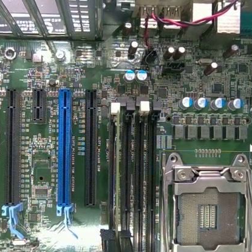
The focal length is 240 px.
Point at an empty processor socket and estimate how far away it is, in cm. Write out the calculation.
Pixel: (209, 212)
Opposite edges: (161, 212), (251, 215)
Size in pixels = √((251 − 161)² + (215 − 212)²) = 90 px
Physical size ≈ 7.5 cm
Depth = focal length × physical size / size in pixels = 240 × 7.5 / 90 = 20.0 cm
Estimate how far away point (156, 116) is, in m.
0.184
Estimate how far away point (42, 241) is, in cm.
19.4
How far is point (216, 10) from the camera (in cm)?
16.8
